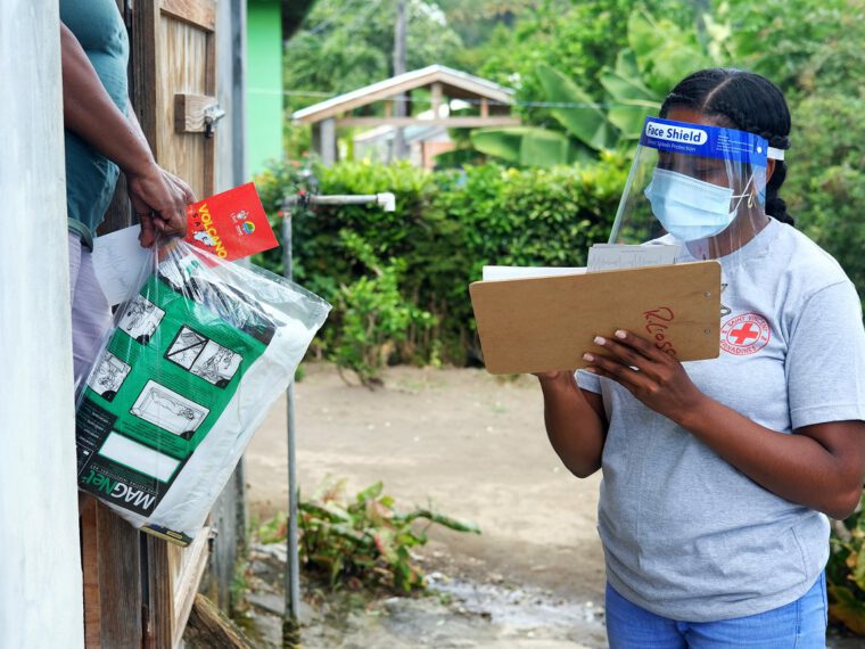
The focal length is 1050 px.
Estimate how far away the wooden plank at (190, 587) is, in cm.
294.1
